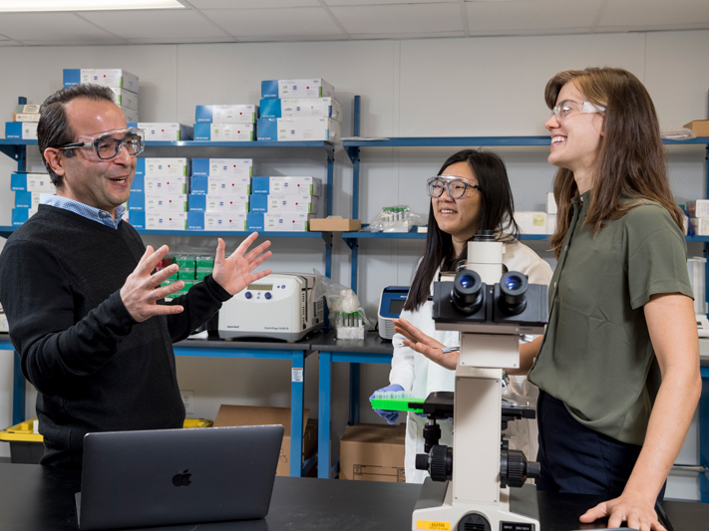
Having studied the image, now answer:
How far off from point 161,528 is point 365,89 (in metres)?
3.13

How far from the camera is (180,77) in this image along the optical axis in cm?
393

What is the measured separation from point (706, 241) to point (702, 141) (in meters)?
0.51

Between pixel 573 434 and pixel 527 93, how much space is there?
279cm

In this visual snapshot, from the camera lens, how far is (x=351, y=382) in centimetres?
378

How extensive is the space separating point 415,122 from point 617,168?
2.60 meters

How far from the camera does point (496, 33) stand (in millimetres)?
3581

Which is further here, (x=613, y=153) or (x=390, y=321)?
(x=390, y=321)

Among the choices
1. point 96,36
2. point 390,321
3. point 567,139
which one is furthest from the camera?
point 96,36

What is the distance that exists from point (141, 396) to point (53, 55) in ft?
11.0

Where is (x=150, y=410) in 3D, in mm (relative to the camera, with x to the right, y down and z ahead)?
(-488, 347, 1470)

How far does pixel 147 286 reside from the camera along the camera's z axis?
1.17 metres

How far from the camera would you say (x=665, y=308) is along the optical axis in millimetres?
1094

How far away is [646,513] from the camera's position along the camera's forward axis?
39.0 inches

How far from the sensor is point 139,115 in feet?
13.0

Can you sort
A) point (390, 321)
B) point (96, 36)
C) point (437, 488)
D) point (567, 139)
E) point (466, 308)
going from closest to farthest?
point (466, 308), point (437, 488), point (567, 139), point (390, 321), point (96, 36)

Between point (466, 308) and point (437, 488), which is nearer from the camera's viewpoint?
point (466, 308)

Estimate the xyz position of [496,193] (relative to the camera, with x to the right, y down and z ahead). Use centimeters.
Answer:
(47, -24, 208)

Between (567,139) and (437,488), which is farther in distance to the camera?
(567,139)

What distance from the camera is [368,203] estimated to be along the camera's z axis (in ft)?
12.5

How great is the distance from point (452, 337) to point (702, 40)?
2.70 metres

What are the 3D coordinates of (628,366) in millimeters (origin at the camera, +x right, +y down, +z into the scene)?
(523, 192, 1189)

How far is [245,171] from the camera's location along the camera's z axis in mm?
3509
